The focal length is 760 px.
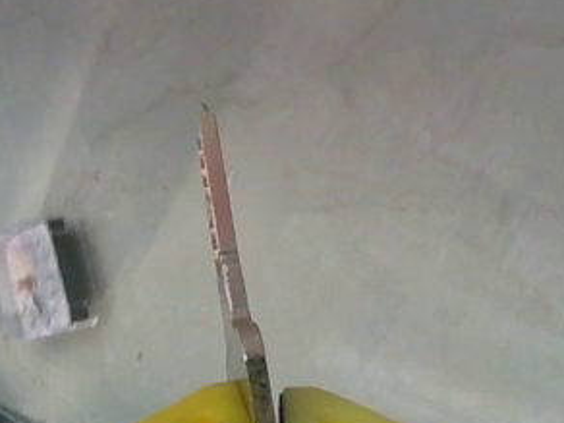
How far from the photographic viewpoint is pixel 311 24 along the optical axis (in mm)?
314

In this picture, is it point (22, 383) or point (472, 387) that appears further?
point (22, 383)

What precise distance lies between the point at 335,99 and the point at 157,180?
10.9 centimetres

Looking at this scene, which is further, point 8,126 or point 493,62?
point 8,126

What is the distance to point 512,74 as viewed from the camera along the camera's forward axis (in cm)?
26.9

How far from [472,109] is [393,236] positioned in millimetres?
59

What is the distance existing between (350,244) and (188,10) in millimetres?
135

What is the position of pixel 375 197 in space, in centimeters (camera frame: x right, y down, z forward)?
(3.7, -0.6, 30.5)

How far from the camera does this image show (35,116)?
424 mm

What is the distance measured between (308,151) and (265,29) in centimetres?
5.7

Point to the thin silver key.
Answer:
(221, 230)

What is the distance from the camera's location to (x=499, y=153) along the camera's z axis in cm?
27.5

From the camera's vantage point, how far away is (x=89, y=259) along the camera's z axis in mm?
407

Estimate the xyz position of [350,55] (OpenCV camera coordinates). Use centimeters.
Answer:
(2.8, -6.4, 30.5)

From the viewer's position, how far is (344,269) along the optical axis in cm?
31.6

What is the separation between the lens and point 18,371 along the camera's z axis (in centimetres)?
45.3

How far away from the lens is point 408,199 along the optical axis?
29.7cm

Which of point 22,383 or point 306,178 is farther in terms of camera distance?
point 22,383
